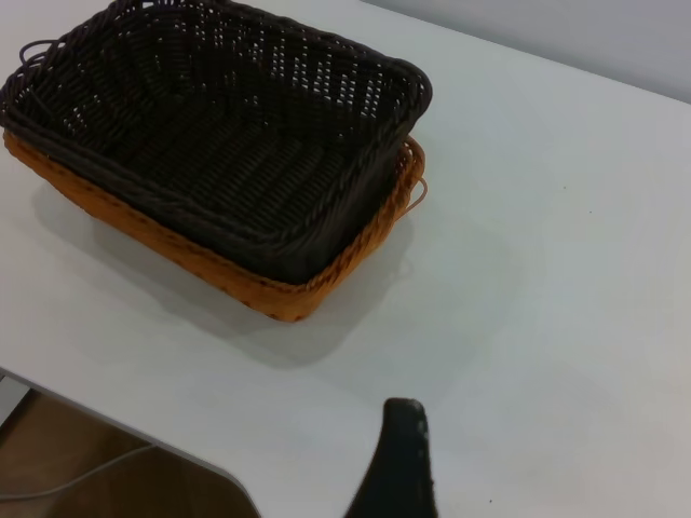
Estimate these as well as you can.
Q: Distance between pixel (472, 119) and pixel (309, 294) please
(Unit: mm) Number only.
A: 334
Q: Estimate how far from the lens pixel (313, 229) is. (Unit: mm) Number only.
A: 406
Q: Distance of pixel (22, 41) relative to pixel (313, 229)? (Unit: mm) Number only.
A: 510
